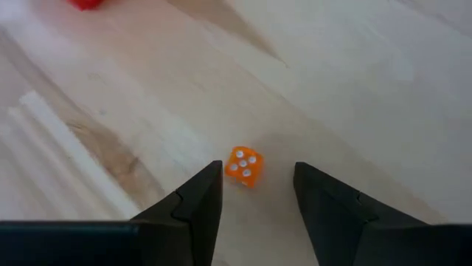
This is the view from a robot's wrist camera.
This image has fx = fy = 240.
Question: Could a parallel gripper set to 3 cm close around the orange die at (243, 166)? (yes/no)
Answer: yes

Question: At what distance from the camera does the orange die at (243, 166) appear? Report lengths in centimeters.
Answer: roughly 11.2 cm

